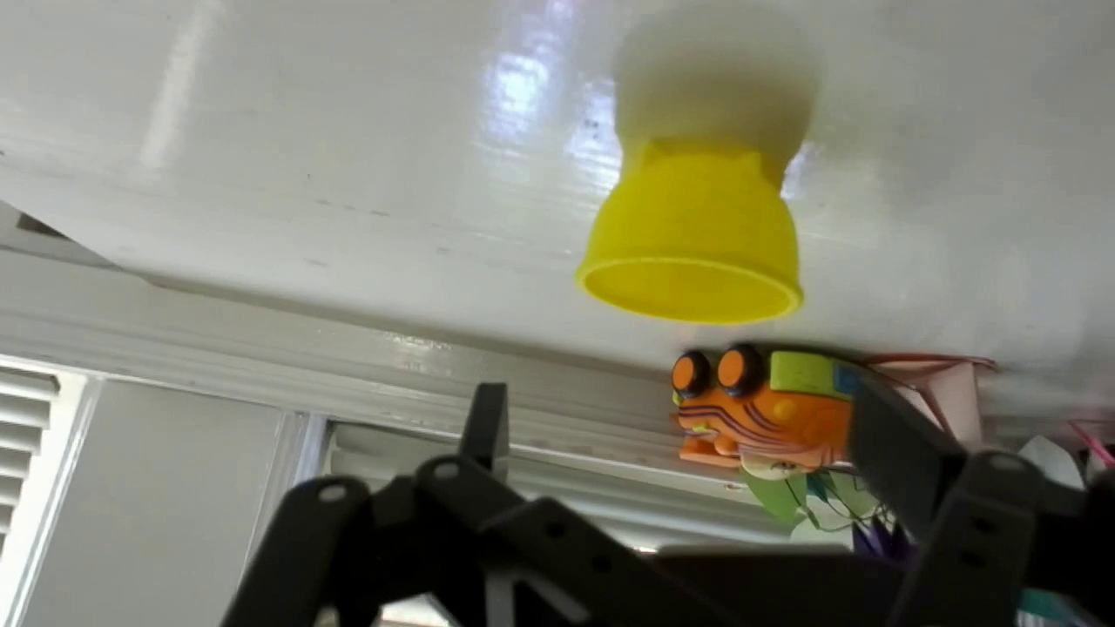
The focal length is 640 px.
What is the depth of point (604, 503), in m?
0.541
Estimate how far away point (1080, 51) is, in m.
0.110
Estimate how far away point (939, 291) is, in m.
0.230
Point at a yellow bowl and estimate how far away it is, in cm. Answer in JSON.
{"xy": [691, 255], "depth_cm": 14.4}
